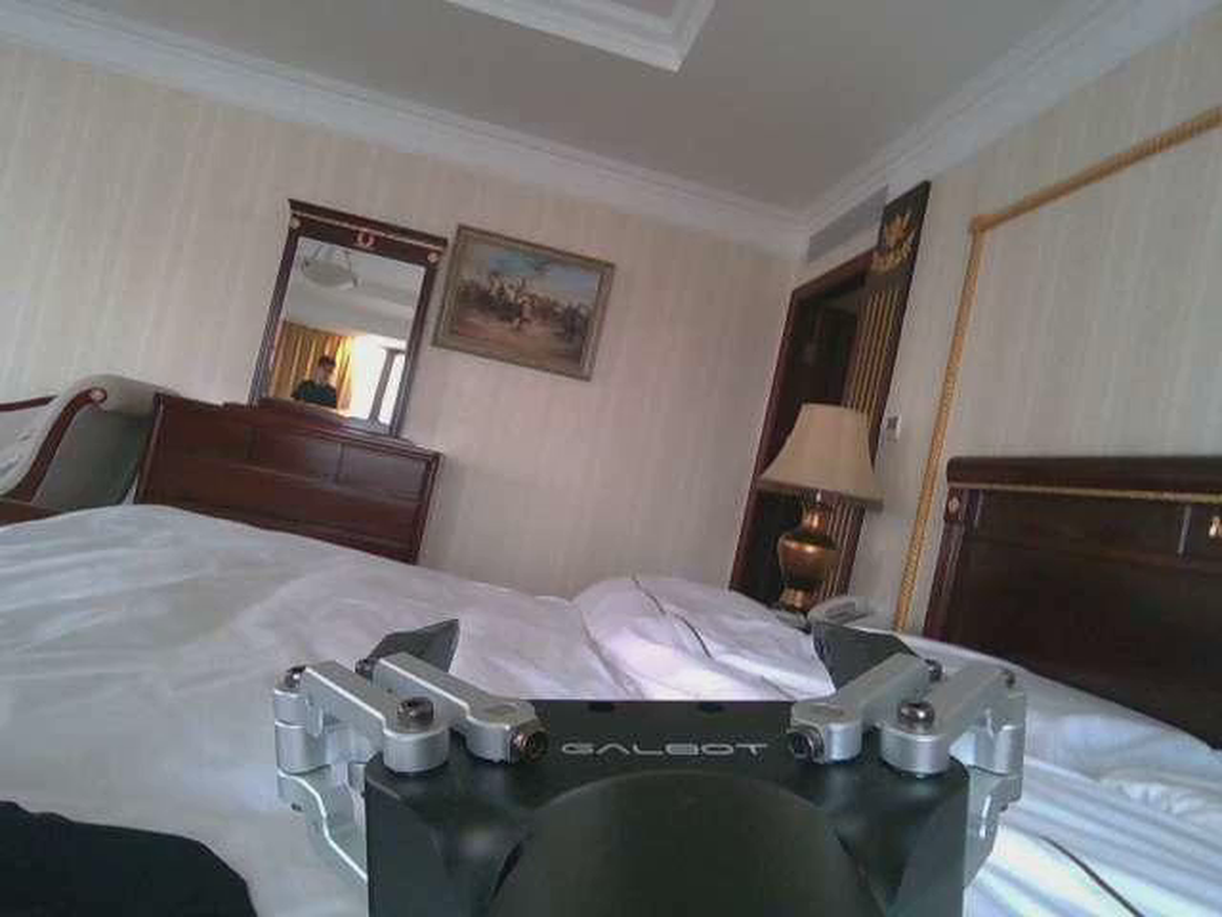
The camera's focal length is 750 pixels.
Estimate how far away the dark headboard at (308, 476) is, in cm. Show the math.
True size ≈ 111.6 cm
Opposite edges: (150, 441), (427, 503)
Size in pixels = √((427 − 150)² + (503 − 441)²) = 284 px
Depth = focal length × true size ÷ size in pixels = 750 × 111.6 ÷ 284 = 294.7 cm
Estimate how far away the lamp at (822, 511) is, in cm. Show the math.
True size ≈ 57.9 cm
Opposite edges: (805, 404), (833, 572)
Size in pixels = √((833 − 805)² + (572 − 404)²) = 170 px
Depth = focal length × true size ÷ size in pixels = 750 × 57.9 ÷ 170 = 255.4 cm
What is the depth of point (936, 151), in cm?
271.2
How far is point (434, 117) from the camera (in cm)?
353.7
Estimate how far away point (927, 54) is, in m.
2.406
